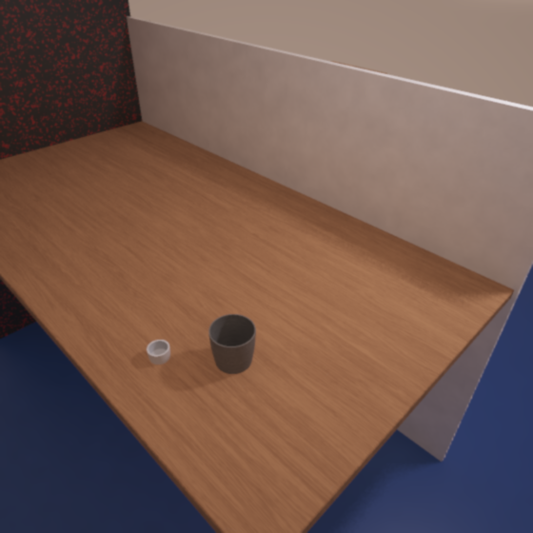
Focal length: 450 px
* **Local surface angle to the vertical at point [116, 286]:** 90 degrees
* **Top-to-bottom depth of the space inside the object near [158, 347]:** 0.023 metres
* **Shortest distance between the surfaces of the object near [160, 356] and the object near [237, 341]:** 0.089 metres
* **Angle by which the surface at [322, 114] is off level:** 90 degrees
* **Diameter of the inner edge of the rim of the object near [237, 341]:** 0.089 metres
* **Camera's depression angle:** 37 degrees
